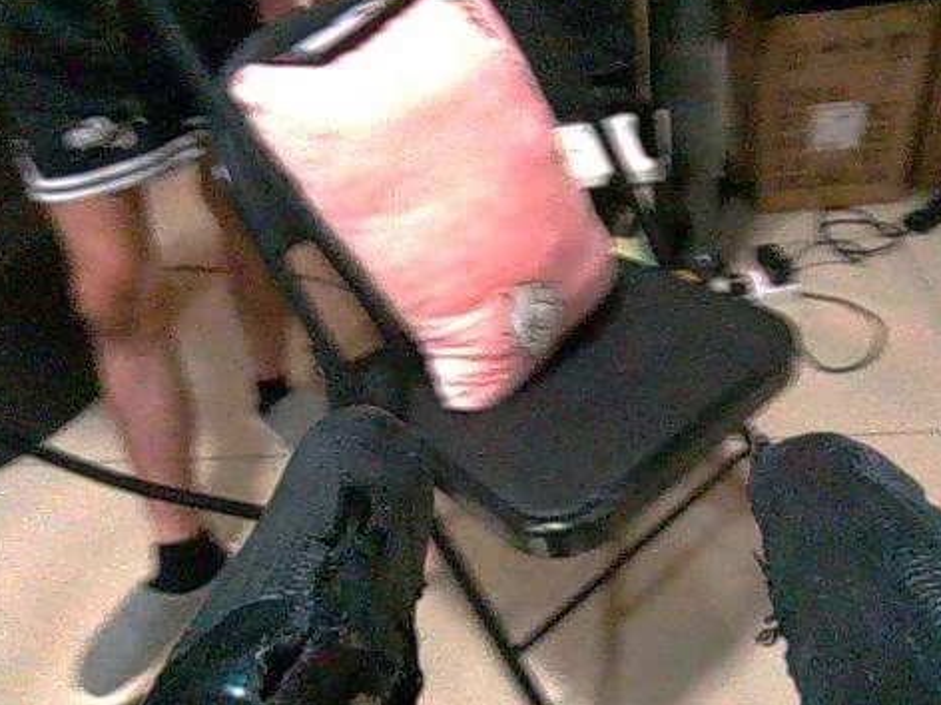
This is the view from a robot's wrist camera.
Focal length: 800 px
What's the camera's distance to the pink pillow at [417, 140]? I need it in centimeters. 68.9
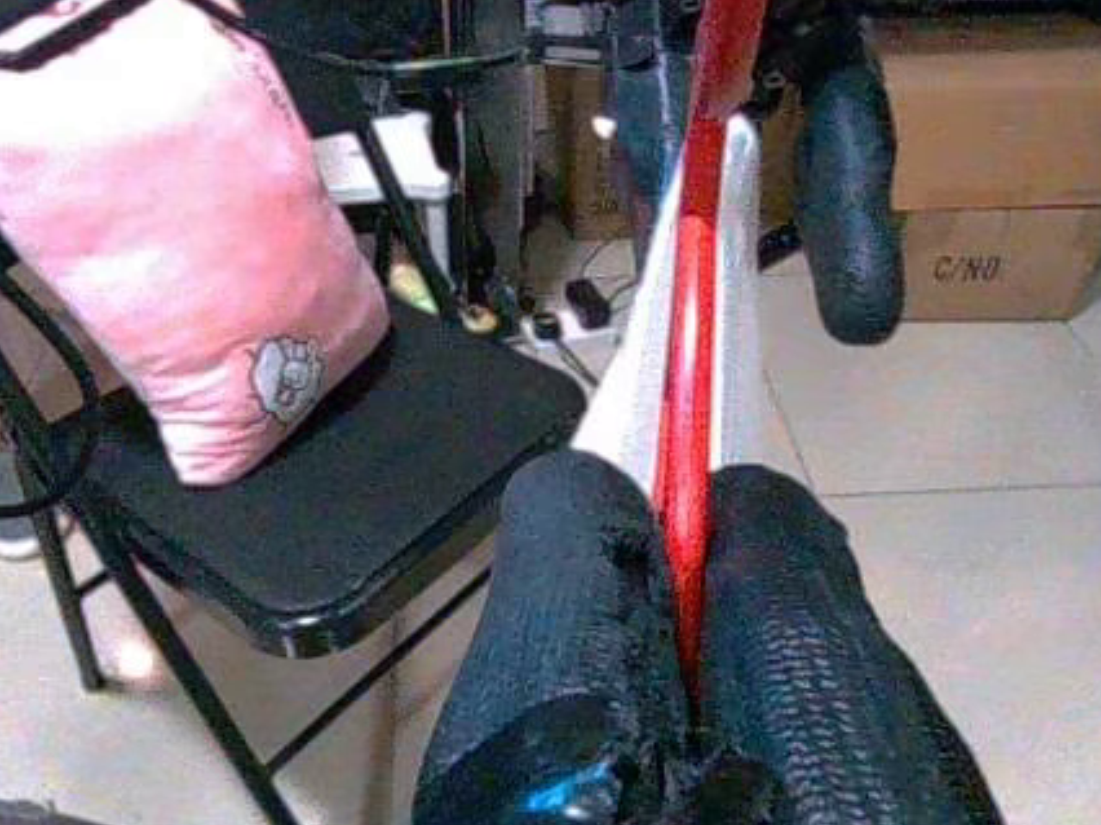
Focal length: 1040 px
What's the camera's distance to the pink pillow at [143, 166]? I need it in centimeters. 75.0
